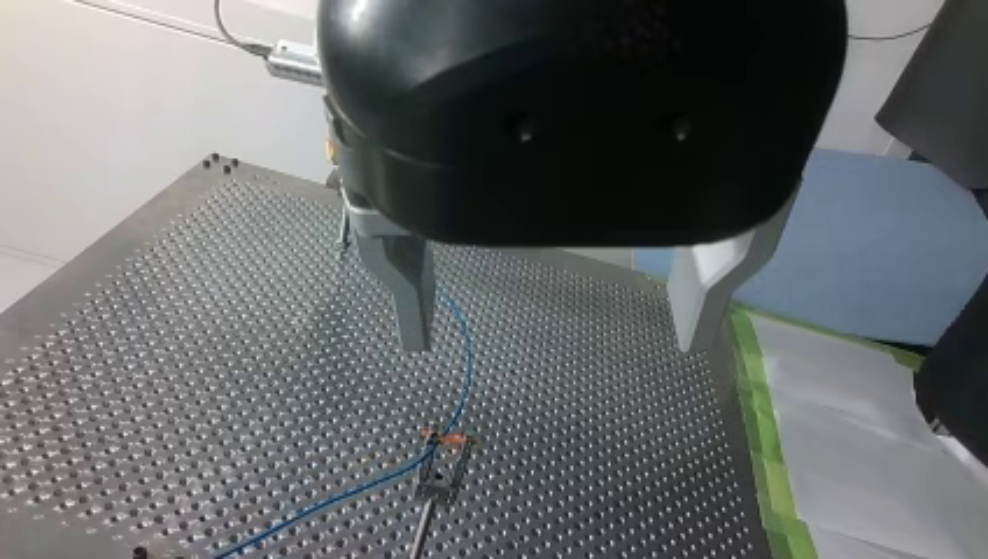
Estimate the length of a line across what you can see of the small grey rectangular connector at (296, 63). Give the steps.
Actual size ~ 3.6 cm
Edges: (292, 80), (301, 44)
Apparent size = sqrt((301 - 292)**2 + (80 - 44)**2) = 37 px
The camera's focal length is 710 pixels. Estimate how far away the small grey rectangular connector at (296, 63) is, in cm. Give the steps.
Distance from the camera = focal length * actual size / apparent size = 710 * 3.6 / 37 = 69.1 cm
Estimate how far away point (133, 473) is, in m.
0.58
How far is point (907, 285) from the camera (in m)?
1.16
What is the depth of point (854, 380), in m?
1.00
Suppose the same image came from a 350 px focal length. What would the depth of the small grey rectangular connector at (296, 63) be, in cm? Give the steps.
Distance from the camera = focal length * actual size / apparent size = 350 * 3.6 / 37 = 34.1 cm
